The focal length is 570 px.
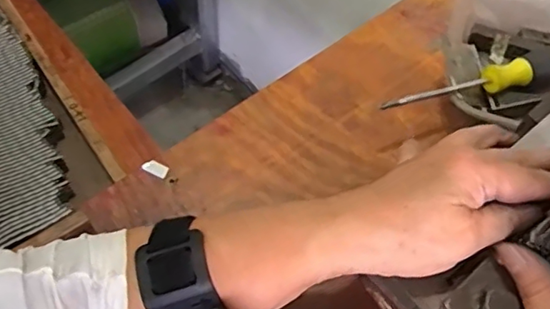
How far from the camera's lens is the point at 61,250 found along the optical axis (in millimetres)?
296

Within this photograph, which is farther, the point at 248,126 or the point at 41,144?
the point at 41,144

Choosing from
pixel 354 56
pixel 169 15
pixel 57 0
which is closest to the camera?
pixel 354 56

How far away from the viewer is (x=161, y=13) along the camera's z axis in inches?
48.24

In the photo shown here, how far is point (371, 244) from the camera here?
271 millimetres

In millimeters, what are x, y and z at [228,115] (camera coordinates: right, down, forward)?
(-37, -31, 452)

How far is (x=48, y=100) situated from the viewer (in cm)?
54.3

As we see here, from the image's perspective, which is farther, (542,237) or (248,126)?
(248,126)

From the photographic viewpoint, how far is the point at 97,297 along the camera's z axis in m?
0.275

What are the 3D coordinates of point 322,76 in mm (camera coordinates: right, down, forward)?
(39, -66, 475)

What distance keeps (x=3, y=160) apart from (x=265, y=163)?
0.771 feet

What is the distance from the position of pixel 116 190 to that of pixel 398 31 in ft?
0.902

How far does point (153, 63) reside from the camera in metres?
1.215

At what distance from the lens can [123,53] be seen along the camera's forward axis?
4.005 ft

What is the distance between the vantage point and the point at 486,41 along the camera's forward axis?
1.594 feet

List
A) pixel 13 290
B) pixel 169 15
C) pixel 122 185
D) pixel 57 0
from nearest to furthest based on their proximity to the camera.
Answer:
pixel 13 290 < pixel 122 185 < pixel 57 0 < pixel 169 15

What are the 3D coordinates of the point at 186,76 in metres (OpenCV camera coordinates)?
(-0.214, -0.187, 1.354)

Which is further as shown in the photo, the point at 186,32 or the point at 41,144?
the point at 186,32

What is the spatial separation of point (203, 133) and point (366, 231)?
20.5 cm

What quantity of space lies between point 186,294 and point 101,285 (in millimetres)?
43

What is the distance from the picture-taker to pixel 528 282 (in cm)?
27.6

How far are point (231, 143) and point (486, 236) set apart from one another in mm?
218

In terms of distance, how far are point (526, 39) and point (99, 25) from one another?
885mm
